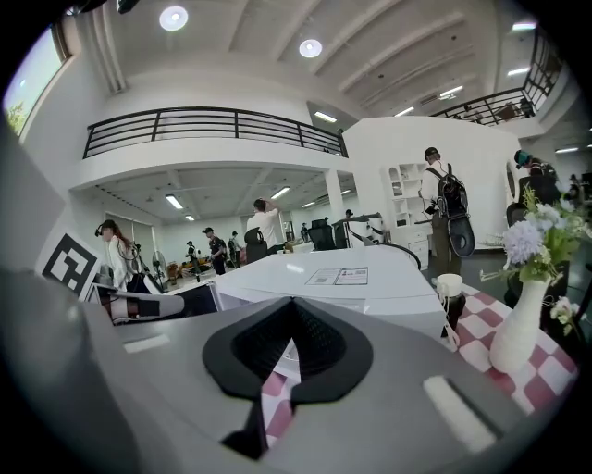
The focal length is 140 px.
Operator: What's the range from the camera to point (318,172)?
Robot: 3627 mm
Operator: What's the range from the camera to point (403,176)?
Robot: 2375 mm
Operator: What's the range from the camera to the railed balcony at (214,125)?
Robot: 2082 mm
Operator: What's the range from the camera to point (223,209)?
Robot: 4666 mm
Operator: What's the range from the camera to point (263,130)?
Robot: 2674 mm
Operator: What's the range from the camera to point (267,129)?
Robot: 2704 mm
